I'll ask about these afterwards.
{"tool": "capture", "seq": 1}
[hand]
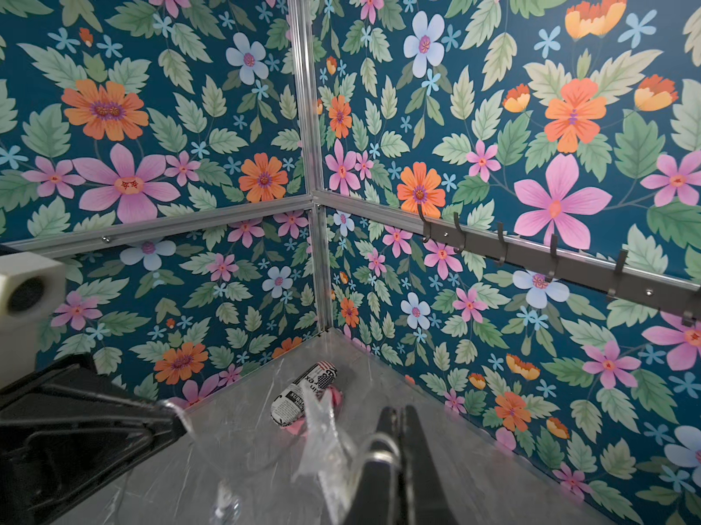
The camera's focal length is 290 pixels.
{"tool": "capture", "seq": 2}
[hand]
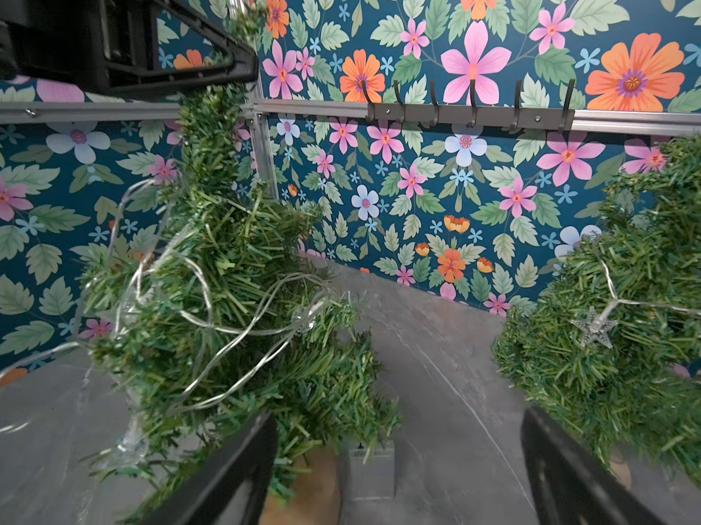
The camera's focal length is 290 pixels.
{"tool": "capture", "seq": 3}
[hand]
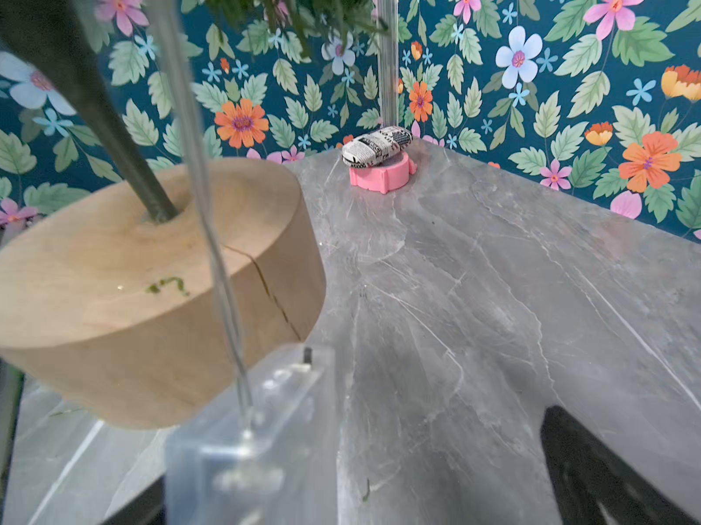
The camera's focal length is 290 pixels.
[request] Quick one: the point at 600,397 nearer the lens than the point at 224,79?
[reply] Yes
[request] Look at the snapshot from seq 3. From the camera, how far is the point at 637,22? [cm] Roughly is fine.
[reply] 33 cm
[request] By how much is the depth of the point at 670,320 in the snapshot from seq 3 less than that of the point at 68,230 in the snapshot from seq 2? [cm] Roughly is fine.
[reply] 39 cm
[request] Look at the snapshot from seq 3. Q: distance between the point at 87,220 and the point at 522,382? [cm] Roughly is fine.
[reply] 30 cm
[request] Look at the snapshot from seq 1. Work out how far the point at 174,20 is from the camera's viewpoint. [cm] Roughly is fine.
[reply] 57 cm
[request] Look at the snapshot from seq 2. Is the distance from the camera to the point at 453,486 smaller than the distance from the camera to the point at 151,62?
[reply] No
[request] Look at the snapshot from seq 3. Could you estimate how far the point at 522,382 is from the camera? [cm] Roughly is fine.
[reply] 25 cm
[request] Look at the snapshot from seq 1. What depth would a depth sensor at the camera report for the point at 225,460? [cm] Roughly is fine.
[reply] 61 cm
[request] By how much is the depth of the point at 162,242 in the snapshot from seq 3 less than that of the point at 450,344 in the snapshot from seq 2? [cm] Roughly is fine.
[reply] 46 cm
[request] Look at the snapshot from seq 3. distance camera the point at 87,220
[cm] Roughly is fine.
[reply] 13 cm
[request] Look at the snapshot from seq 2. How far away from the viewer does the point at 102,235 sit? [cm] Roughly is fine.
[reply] 70 cm
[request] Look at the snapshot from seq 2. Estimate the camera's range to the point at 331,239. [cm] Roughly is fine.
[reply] 90 cm
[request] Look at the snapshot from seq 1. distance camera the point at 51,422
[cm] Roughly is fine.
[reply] 18 cm
